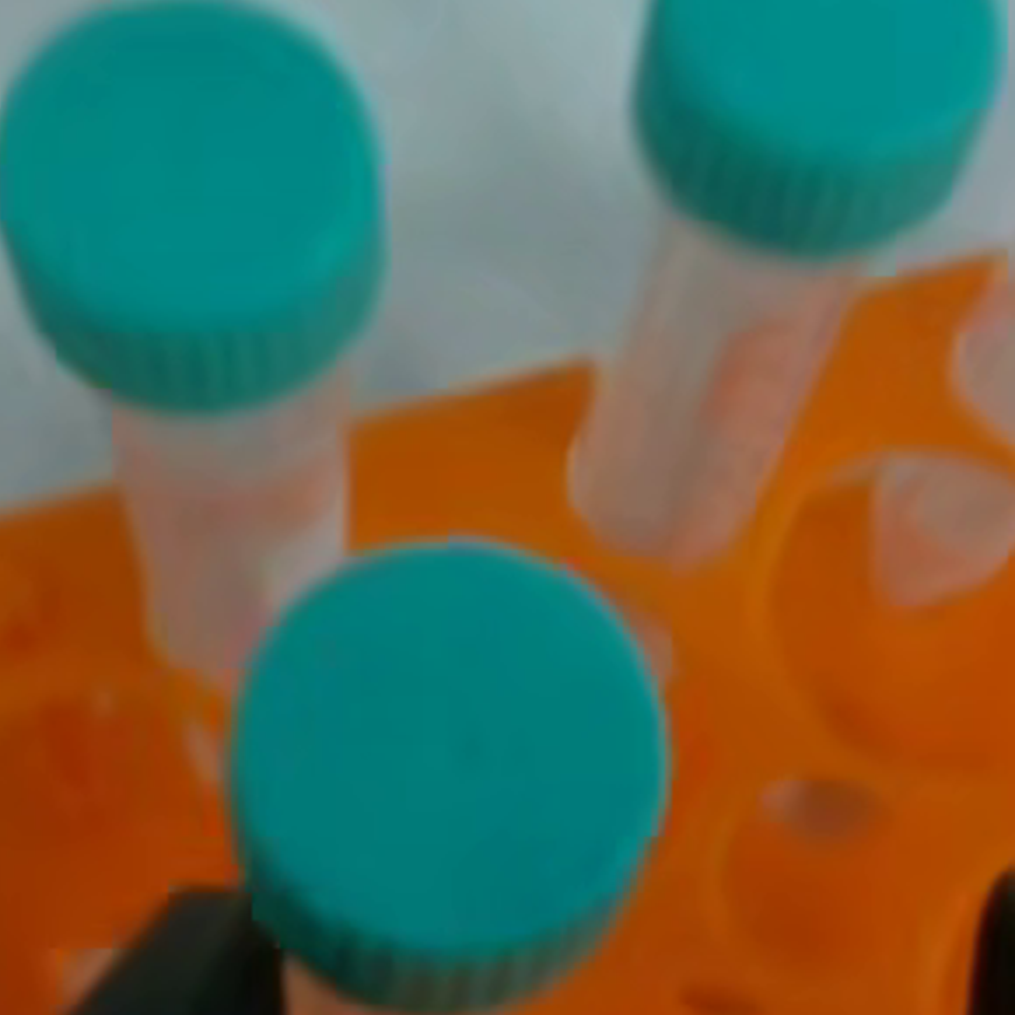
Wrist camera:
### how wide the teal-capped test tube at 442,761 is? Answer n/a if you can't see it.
0.7 inches

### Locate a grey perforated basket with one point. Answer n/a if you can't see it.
n/a

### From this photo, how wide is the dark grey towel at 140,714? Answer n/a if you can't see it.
n/a

